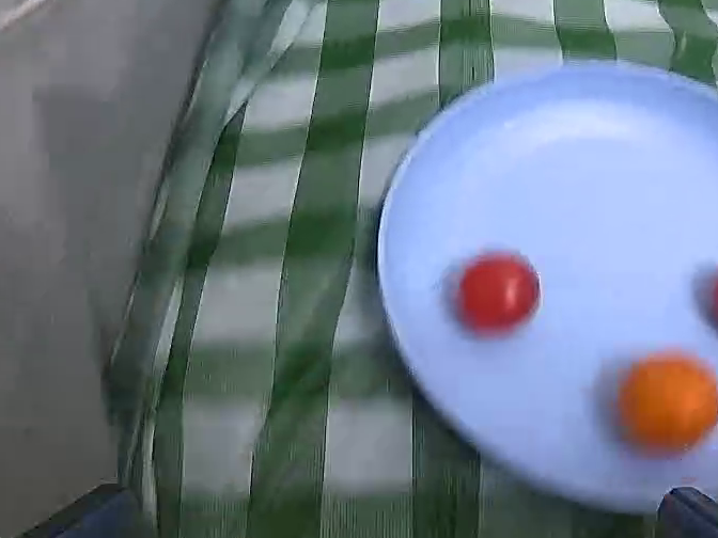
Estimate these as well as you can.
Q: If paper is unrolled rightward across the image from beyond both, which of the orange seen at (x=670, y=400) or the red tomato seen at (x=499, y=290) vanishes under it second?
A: The orange
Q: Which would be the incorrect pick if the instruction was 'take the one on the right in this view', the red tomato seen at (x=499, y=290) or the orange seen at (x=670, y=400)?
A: The red tomato
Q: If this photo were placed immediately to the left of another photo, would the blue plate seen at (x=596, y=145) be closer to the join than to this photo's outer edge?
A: Yes
